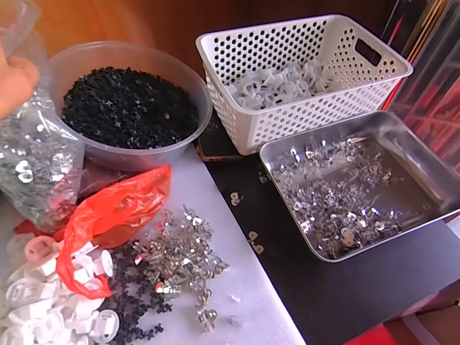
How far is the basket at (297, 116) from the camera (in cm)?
47.5
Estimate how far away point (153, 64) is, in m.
0.38
